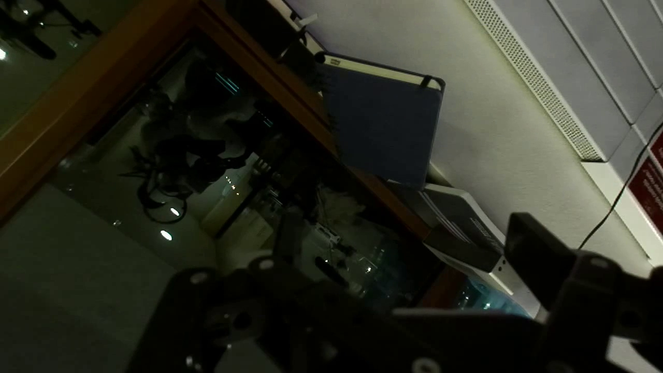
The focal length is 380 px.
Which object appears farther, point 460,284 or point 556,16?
point 460,284

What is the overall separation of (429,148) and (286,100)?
0.942 ft

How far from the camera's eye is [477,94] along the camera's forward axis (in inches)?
20.59

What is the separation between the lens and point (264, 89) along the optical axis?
630 mm

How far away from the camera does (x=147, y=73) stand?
1.885 ft

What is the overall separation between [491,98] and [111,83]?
1.694 ft

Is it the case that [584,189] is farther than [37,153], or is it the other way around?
[584,189]

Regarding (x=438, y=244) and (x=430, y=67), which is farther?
(x=438, y=244)

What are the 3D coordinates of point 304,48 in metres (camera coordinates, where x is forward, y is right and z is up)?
(0.445, -0.034, 0.162)

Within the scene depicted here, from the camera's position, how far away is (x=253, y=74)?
61.9cm

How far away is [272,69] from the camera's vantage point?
23.56 inches

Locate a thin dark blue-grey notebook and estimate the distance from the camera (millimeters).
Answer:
(383,122), 455 millimeters

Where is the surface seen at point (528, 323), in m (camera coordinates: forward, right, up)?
(0.093, 0.047, -0.033)

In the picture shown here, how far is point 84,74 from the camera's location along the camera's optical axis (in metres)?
0.463

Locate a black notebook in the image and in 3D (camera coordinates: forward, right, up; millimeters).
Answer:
(272, 26), at (452, -74, 192)

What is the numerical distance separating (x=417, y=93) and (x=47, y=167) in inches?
19.37

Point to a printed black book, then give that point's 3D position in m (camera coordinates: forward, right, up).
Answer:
(466,220), at (0.519, 0.181, -0.045)

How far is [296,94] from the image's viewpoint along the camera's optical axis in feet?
2.049

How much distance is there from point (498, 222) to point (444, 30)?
0.936 feet

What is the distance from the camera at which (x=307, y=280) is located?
101 mm
